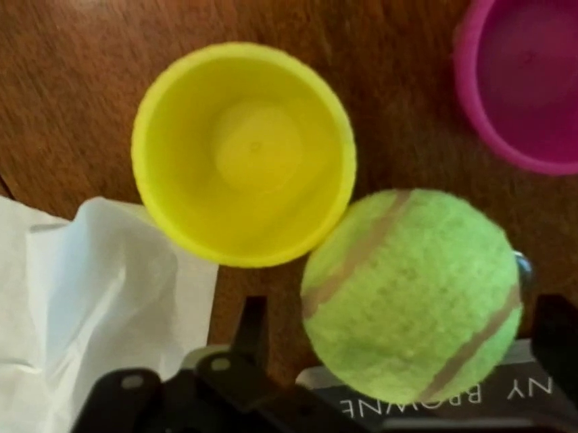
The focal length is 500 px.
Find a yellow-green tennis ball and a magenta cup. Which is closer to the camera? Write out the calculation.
Yellow-green tennis ball: pixel (415, 296), depth ~ 12.0 cm
Magenta cup: pixel (530, 60), depth ~ 15.2 cm
Depths: 12.0 < 15.2
Closer to the camera: yellow-green tennis ball
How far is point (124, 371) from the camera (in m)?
0.11
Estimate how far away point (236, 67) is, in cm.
12.8
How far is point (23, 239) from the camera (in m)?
0.17
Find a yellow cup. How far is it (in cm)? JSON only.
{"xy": [256, 146], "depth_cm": 16.0}
